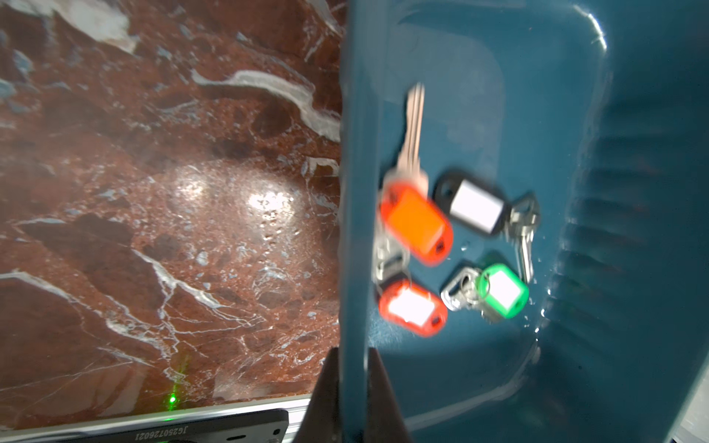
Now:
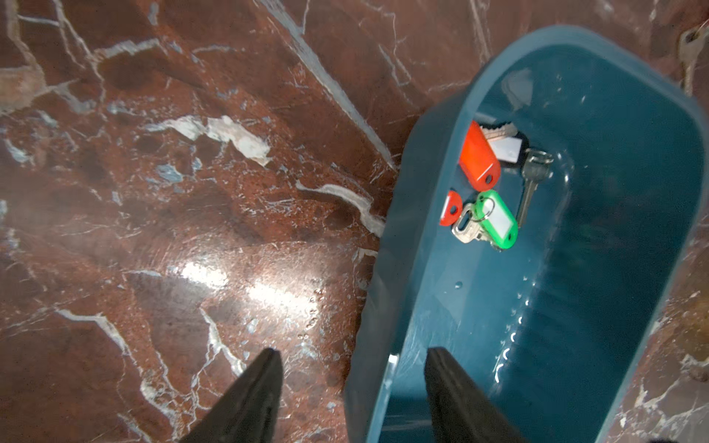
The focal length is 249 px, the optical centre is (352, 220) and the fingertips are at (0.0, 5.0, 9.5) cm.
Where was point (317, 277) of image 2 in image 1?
[262, 199]
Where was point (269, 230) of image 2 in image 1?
[178, 149]
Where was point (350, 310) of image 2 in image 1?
[312, 229]
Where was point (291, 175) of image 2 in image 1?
[180, 63]
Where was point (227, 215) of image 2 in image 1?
[111, 136]
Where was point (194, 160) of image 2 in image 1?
[16, 56]
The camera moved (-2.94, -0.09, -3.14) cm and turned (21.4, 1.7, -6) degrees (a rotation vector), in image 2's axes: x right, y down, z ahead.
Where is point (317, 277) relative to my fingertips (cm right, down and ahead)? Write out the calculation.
Same point in image 1: (262, 199)
Lens distortion: small
Corrected for the turn = (262, 199) rotated by (-21.4, -1.7, 6) degrees = (248, 284)
Shift in x = 248 - 317 = -69 px
Pixels from centre = 248 - 352 = -104 px
Depth = (focal length * move right - pixels from centre * move ahead) / shift = (249 * (-2.94) - (-104) * (-3.14)) / (-69) = (-732.06 - 326.56) / (-69) = -1058.62 / (-69) = 15.3 cm
Right of the camera ≈ -2.2 cm
Down from the camera ≈ 3.3 cm
From the fingertips = (right, down, depth) - fingertips = (-2.2, 3.3, 15.3) - (0.0, 5.0, 9.5) = (-2.2, -1.7, 5.8) cm
If I closed now, would that point be between the fingertips? no
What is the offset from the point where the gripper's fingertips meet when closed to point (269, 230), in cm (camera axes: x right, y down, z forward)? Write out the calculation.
Same point in image 1: (178, 149)
Lens distortion: small
Corrected for the turn = (178, 149) rotated by (-21.4, -1.7, 6) degrees = (179, 226)
Shift in x = 179 - 269 = -90 px
Pixels from centre = 179 - 352 = -173 px
Depth = (focal length * move right - pixels from centre * move ahead) / shift = (249 * (-2.94) - (-173) * (-3.14)) / (-90) = (-732.06 - 543.22) / (-90) = -1275.28 / (-90) = 14.2 cm
Right of the camera = (x - centre x) * depth / focal length = (269 - 352) * 14.2 / 249 = -4.7 cm
Down from the camera = (y - centre y) * depth / focal length = (230 - 220) * 14.2 / 249 = 0.6 cm
From the fingertips = (right, down, depth) - fingertips = (-4.7, 0.6, 14.2) - (0.0, 5.0, 9.5) = (-4.7, -4.4, 4.7) cm
If I closed now, would that point be between the fingertips? no
